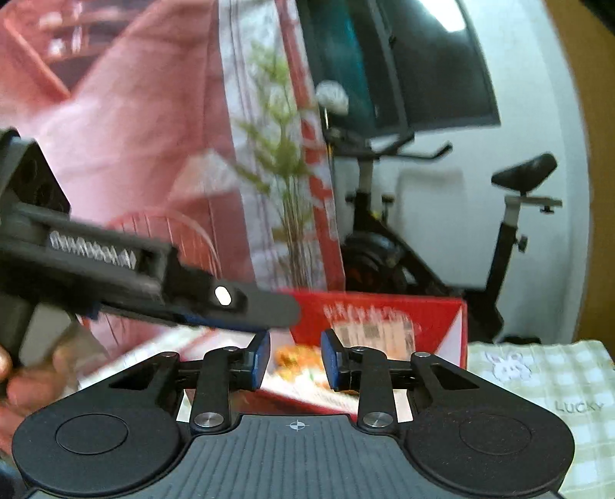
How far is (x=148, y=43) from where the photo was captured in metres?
0.54

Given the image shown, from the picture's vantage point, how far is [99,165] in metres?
0.54

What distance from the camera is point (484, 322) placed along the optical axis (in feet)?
2.75

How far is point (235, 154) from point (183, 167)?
6.64 inches

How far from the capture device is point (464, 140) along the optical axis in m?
0.96

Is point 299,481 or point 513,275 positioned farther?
point 513,275

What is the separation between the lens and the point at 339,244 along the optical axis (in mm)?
1115

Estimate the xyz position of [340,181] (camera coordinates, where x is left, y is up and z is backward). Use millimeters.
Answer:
(-201, 385, -1227)

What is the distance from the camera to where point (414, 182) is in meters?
1.19

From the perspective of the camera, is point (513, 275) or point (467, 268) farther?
point (467, 268)

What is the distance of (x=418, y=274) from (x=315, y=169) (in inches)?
21.43

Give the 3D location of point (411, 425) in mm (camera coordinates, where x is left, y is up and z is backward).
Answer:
(-26, -35, -53)

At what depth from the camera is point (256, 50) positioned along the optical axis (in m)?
0.77

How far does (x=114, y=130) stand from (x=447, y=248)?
129.5 centimetres

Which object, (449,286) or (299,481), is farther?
(449,286)

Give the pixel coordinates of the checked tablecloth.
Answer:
(537, 384)

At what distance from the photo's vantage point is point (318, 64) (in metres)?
1.50

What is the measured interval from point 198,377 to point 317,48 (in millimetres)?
2054
